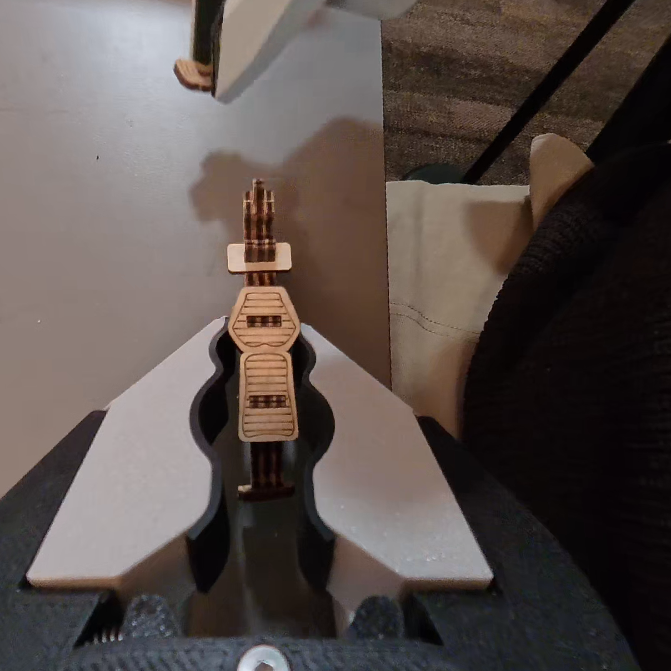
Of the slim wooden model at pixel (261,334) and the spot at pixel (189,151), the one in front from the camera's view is the slim wooden model at pixel (261,334).
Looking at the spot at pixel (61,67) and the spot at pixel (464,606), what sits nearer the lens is the spot at pixel (464,606).
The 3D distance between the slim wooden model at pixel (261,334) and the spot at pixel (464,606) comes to 7.7 cm.
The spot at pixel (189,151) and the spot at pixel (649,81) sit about 32.0 cm from each other.
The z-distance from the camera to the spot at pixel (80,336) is 14.0 cm.
